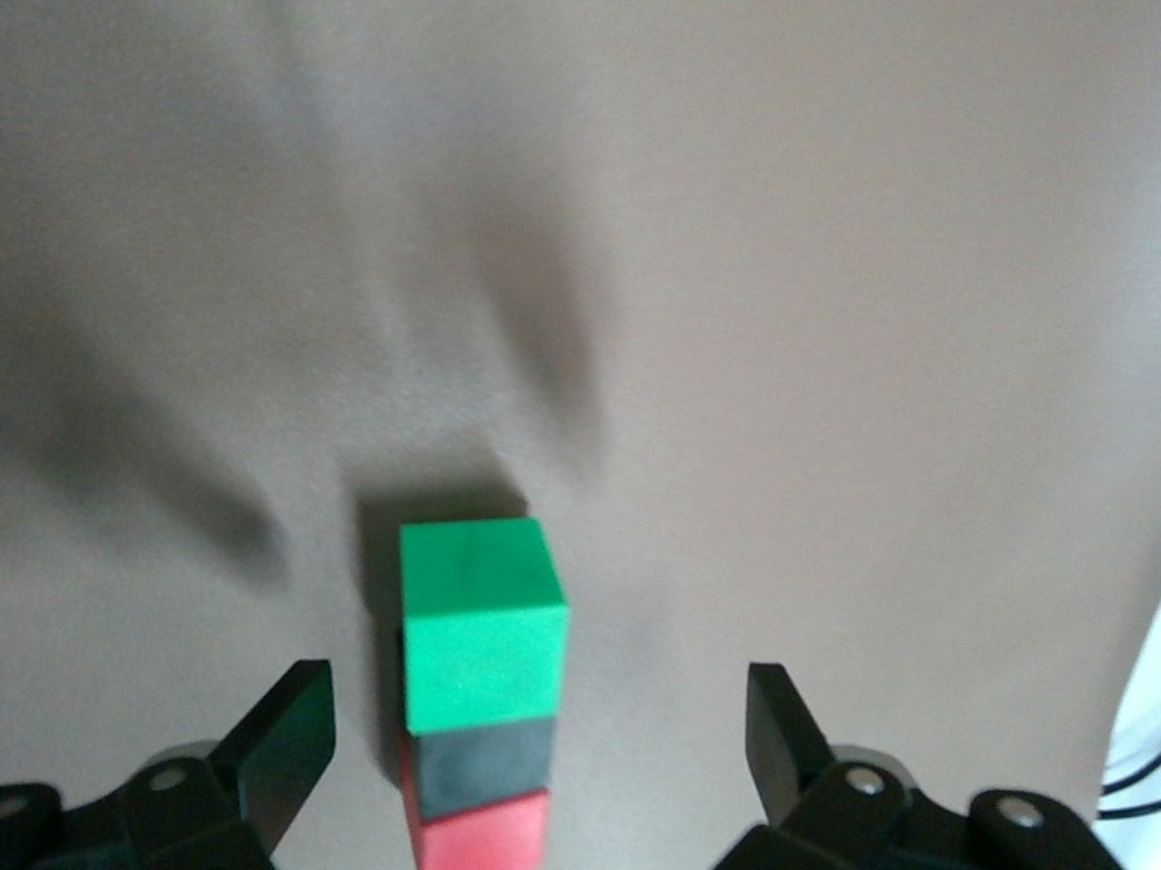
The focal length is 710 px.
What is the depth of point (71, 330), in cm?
13.6
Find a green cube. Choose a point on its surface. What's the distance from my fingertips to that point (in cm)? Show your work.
Where the fingertips would meet: pixel (541, 708), depth: about 16.4 cm
Green cube: pixel (485, 608), depth: about 14.2 cm
Forward = object depth - fingertip depth = 14.2 - 16.4 = -2.2 cm
Right of the fingertips: about -1.0 cm
Down from the fingertips: about -2.9 cm
Total distance = sqrt(forward^2 + right^2 + down^2) = sqrt((-2.2)^2 + (-1.0)^2 + (-2.9)^2) = 3.8 cm
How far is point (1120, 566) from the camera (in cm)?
31.8
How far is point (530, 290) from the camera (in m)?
0.16
